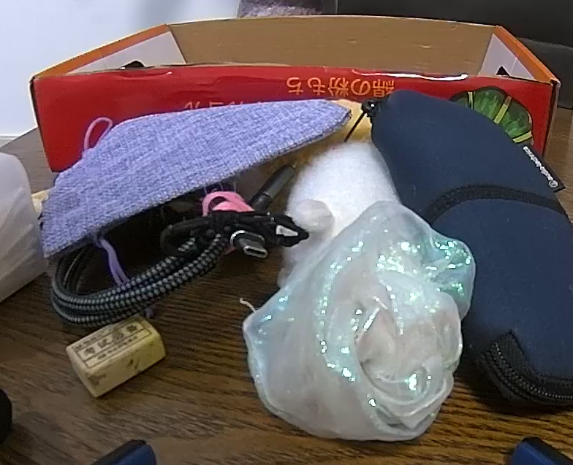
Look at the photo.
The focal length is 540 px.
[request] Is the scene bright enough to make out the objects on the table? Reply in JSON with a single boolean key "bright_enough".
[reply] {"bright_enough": true}
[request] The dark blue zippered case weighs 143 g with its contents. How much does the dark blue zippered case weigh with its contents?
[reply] The dark blue zippered case weighs 143 g with its contents.
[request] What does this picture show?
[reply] A cluttered wooden table holds a purple fabric item, a coiled cable, a small yellowish block, a shimmery translucent bundle and a dark blue zippered case, with an open red box behind them.
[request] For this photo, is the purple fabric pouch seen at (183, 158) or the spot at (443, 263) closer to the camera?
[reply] the spot at (443, 263)
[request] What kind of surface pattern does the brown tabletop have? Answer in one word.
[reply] Woodgrain
